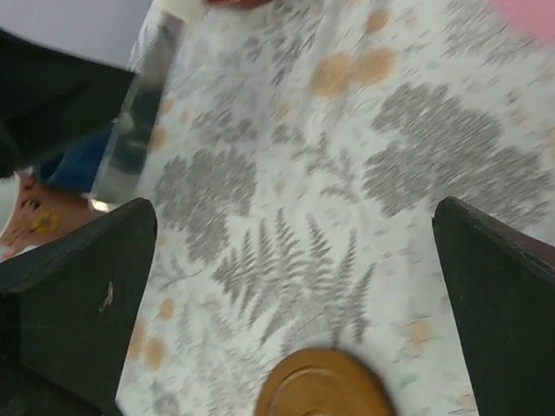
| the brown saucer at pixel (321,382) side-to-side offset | 0.016 metres to the right |
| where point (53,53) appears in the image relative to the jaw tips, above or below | above |
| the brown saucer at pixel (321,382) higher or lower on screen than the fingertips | lower |
